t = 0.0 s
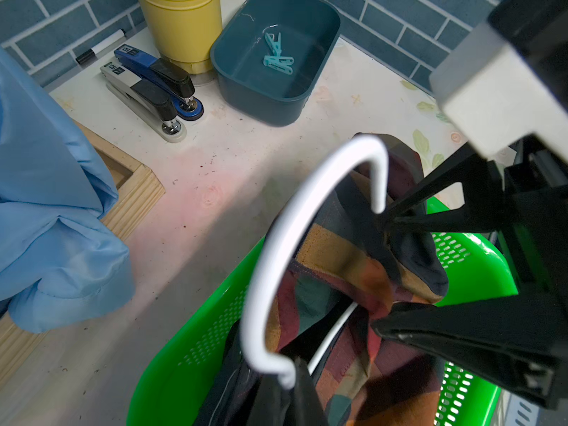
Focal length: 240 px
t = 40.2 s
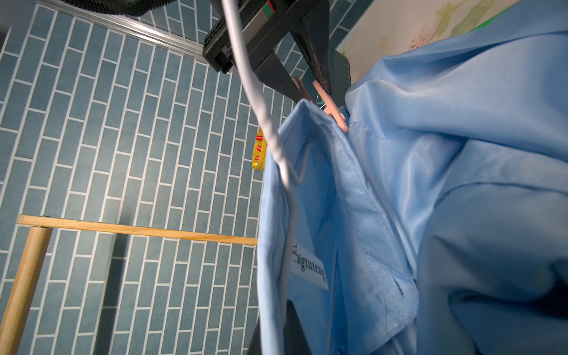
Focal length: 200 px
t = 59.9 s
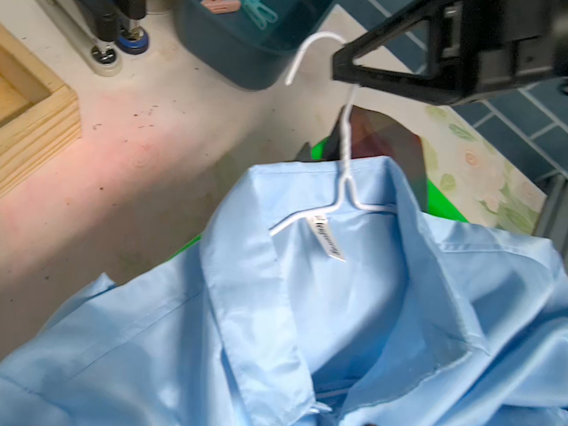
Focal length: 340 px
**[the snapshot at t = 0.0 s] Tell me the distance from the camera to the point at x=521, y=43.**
The camera sees the point at x=521, y=43 at a depth of 0.068m.

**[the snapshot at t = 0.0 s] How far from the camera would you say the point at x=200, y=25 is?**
The depth at the point at x=200, y=25 is 0.348m.

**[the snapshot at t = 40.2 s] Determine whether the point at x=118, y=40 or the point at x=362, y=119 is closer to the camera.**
Of the two, the point at x=118, y=40 and the point at x=362, y=119, the one nearest the camera is the point at x=362, y=119.

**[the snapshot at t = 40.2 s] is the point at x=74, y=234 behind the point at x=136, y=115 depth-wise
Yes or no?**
no

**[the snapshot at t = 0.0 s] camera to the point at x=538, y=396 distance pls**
The camera's distance to the point at x=538, y=396 comes out to 0.085m.

